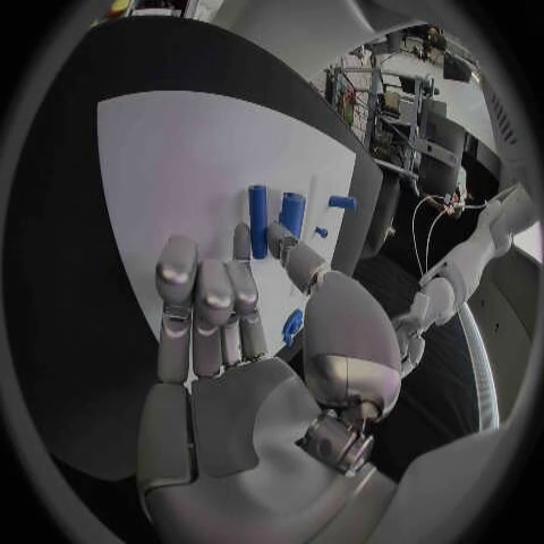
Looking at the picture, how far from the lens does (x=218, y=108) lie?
0.089m

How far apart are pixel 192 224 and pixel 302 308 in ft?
0.975

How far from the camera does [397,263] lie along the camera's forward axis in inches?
94.07

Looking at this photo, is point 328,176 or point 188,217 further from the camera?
point 328,176

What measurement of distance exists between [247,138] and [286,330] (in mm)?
289

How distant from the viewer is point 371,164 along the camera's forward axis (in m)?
0.356

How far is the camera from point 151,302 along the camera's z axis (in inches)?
4.38

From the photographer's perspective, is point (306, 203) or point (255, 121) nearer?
point (255, 121)

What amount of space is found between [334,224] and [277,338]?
234mm

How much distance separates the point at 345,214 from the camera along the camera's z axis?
334mm

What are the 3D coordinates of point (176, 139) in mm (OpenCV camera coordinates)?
(-65, -75, 81)

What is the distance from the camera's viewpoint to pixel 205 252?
134 millimetres

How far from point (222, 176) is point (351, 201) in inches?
7.64

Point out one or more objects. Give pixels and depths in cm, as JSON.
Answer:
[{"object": "short blue cylinder", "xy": [292, 211], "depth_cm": 15.0}, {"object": "longer blue cylinder", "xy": [260, 221], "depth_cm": 12.6}]

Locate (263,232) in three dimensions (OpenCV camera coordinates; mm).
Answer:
(-4, -27, 131)

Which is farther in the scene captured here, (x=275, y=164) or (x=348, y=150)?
(x=348, y=150)

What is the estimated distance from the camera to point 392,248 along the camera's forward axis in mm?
2383

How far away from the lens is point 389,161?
892mm
